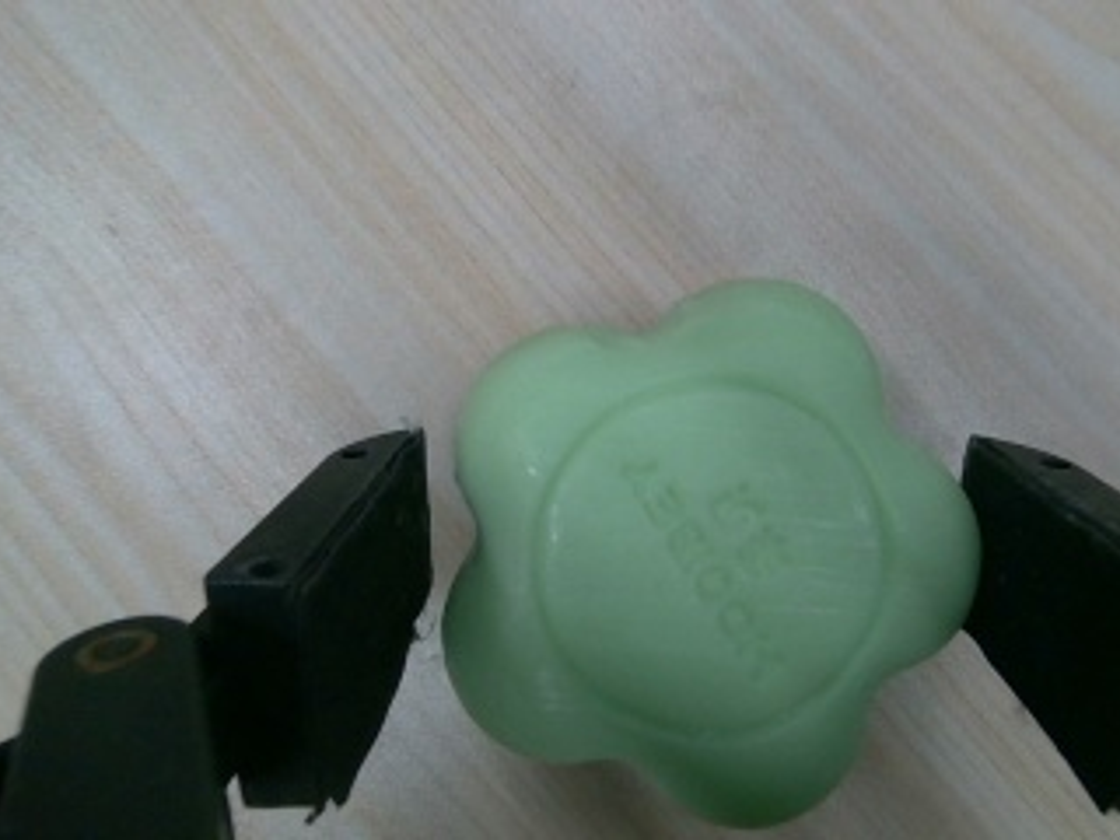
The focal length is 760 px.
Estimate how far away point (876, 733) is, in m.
0.120
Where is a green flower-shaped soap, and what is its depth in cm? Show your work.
Pixel: (722, 568)
Endpoints: (480, 532), (975, 569)
Size in the image = √((975 - 480)² + (569 - 532)²) = 496 px
Physical size ≈ 5.0 cm
Distance from the camera = focal length · physical size / size in the image = 760 · 5.0 / 496 = 7.7 cm
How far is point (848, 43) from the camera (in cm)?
12.2
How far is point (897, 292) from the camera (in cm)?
12.2
